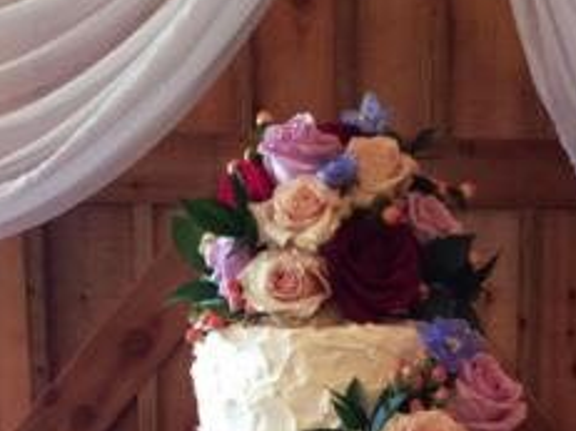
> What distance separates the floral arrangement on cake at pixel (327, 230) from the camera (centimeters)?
105.3 cm
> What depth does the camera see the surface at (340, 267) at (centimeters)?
106.3 cm
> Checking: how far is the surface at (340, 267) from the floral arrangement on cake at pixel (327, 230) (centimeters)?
2.6 cm
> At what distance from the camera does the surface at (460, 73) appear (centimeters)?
171.2 cm
